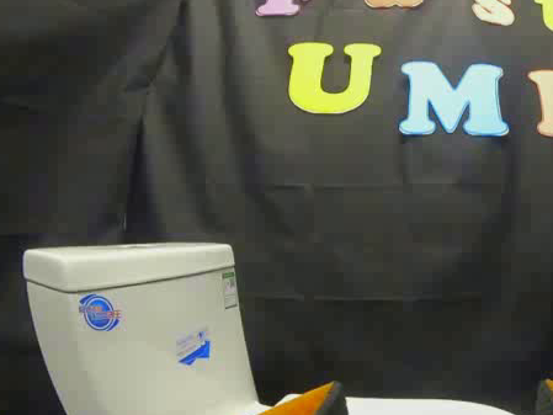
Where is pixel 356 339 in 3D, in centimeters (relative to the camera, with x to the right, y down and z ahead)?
(21.2, 44.2, 111.8)

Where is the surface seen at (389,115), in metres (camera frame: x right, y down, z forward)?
(0.339, -0.335, 1.204)

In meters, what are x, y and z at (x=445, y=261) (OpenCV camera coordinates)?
(0.487, 0.185, 1.095)

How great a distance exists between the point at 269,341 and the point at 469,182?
82.8 cm

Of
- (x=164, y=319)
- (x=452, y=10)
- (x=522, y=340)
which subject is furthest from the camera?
(x=452, y=10)

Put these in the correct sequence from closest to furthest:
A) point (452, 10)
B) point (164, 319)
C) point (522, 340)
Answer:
point (164, 319) < point (522, 340) < point (452, 10)

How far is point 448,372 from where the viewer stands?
3.430 feet

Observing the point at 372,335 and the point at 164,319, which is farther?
the point at 372,335

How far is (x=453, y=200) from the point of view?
1.11 metres

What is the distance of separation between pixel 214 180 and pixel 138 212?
27.9 centimetres

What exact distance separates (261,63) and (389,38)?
0.45 m

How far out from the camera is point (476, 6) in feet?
4.01

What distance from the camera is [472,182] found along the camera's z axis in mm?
1114

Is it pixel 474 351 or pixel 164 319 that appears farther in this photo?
pixel 474 351

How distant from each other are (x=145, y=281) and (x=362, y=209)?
0.81 meters

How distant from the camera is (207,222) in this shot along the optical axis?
1.25 m

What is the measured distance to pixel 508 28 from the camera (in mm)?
1177

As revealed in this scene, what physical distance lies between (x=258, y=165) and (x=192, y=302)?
2.462 feet

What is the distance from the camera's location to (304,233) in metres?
1.19

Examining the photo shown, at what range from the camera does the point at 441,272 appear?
3.582ft

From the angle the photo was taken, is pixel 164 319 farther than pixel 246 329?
No

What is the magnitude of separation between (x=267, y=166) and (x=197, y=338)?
780mm

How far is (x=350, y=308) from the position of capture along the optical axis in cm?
113.3
